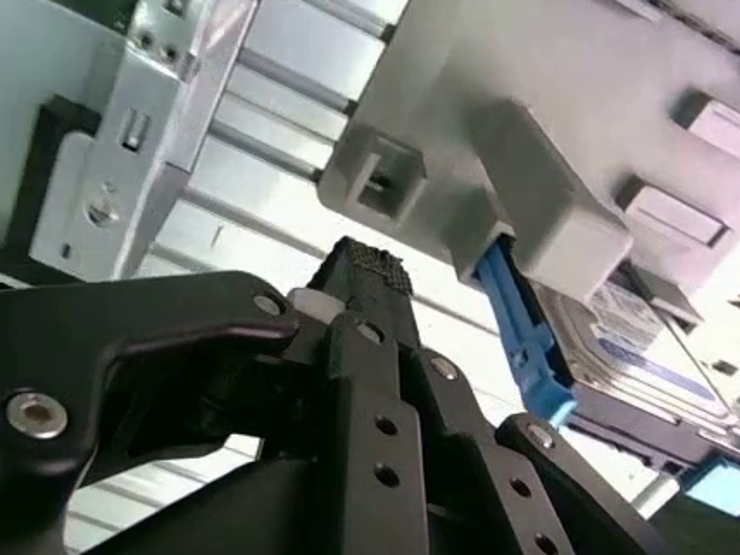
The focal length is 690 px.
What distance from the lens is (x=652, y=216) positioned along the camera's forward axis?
0.36 metres

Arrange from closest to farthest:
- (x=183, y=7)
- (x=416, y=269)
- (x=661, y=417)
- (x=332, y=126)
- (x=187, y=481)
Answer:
1. (x=183, y=7)
2. (x=661, y=417)
3. (x=332, y=126)
4. (x=416, y=269)
5. (x=187, y=481)

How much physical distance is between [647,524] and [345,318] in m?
0.06

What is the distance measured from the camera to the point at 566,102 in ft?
1.13

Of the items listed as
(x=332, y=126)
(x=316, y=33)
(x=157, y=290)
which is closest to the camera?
(x=157, y=290)

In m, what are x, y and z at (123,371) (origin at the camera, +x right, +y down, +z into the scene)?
(-0.033, 0.013, 0.089)

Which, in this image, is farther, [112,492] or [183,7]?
[112,492]

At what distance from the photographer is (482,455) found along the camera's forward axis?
0.10 metres

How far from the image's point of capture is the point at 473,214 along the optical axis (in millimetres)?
360

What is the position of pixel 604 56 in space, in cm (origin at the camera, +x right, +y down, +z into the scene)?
(10.9, -10.3, 33.4)

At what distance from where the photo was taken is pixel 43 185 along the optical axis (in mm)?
189

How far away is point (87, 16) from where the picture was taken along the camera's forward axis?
0.588ft

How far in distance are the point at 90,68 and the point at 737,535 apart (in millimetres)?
1913

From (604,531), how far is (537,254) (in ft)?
0.43

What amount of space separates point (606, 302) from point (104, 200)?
23.1cm

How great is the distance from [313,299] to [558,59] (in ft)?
0.80

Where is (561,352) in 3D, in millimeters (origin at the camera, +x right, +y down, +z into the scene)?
(69, 27, 252)

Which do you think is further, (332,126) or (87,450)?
(332,126)

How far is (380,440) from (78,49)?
14.7 cm

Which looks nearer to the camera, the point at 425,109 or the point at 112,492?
the point at 425,109

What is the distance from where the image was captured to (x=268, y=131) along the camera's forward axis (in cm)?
35.3

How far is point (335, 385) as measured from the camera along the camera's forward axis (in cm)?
10.2

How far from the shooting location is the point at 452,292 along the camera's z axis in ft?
1.32
